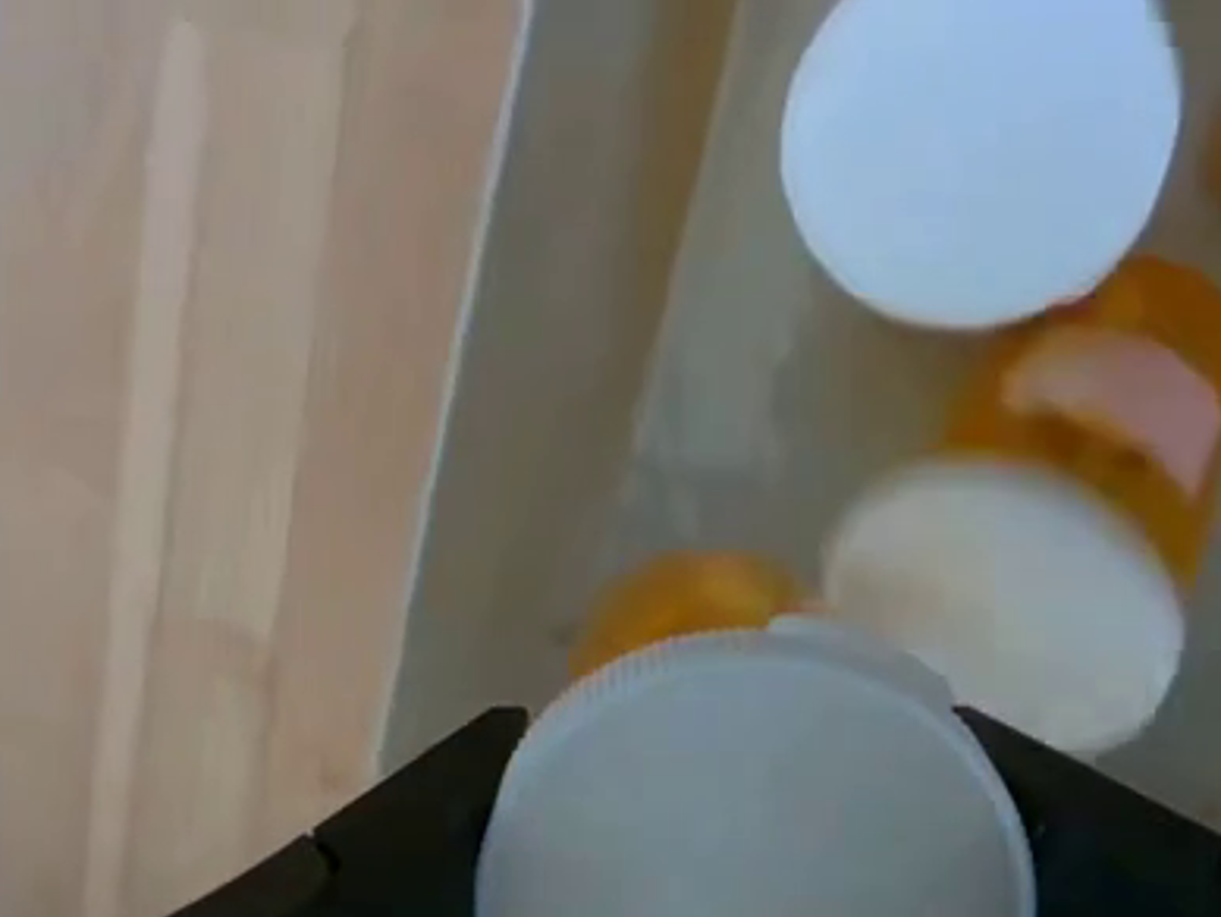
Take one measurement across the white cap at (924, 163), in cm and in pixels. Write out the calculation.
Actual span ≈ 4.9 cm
Edge pixels: (783, 163), (1169, 163)
Apparent span = 1169 - 783 = 386 px
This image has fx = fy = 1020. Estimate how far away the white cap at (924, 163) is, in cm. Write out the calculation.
Depth = focal length * actual span / apparent span = 1020 * 4.9 / 386 = 12.9 cm
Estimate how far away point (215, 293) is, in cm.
22.9
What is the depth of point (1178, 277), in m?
0.158
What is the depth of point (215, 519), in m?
0.238
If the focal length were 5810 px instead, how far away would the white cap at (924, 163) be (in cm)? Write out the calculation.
Depth = focal length * actual span / apparent span = 5810 * 4.9 / 386 = 73.8 cm
